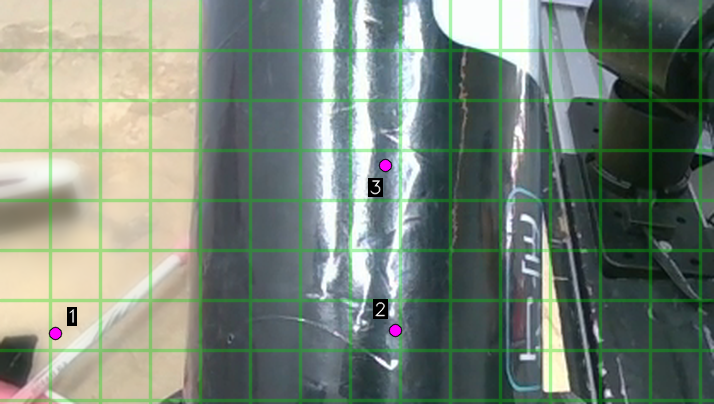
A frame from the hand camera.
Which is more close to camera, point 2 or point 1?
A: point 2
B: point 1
A

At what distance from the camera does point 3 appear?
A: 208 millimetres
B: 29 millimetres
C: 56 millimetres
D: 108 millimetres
D

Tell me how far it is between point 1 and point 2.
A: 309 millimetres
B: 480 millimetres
A

